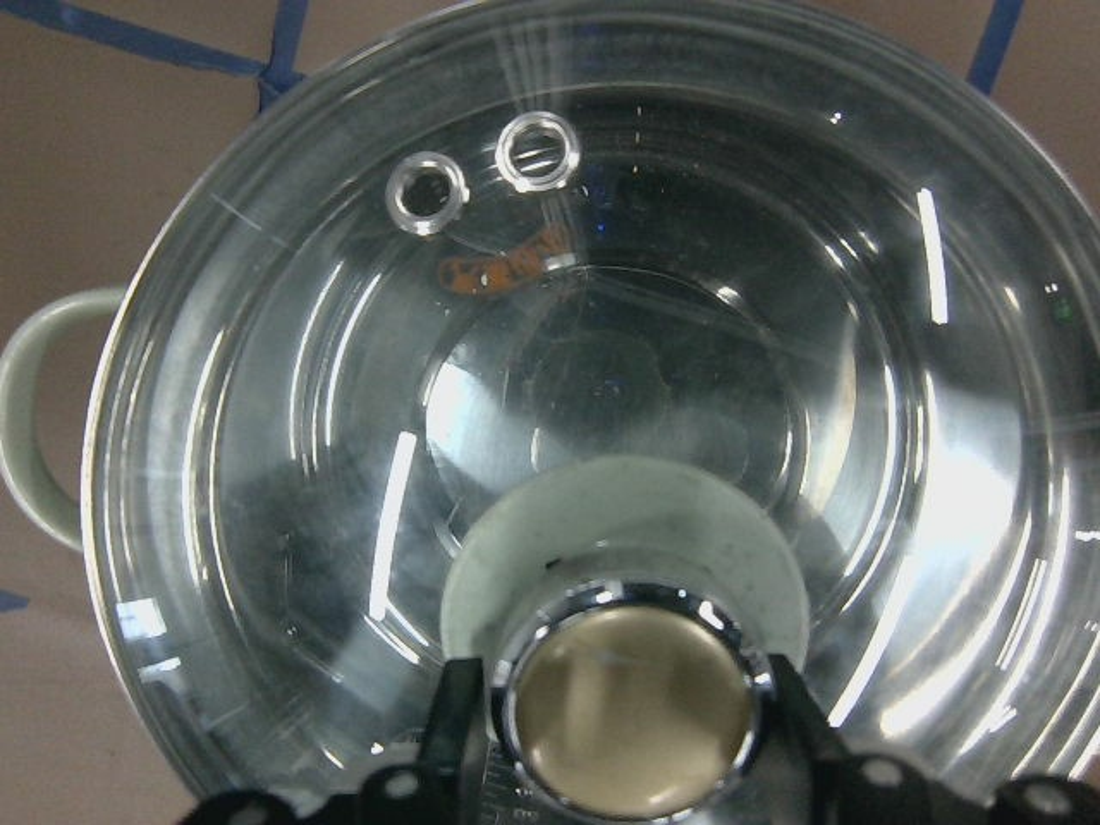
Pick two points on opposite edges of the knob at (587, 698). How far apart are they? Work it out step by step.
Actual size: about 4.5 cm
Edges: (492, 698), (765, 698)
Size in pixels = 765 - 492 = 273 px
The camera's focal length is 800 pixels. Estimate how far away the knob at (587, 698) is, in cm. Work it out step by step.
Depth = focal length * actual size / size in pixels = 800 * 4.5 / 273 = 13.2 cm
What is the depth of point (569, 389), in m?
0.274
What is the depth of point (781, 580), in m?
0.154
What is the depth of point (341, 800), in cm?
11.4
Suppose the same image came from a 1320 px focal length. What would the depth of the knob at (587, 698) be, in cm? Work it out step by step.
Depth = focal length * actual size / size in pixels = 1320 * 4.5 / 273 = 21.8 cm
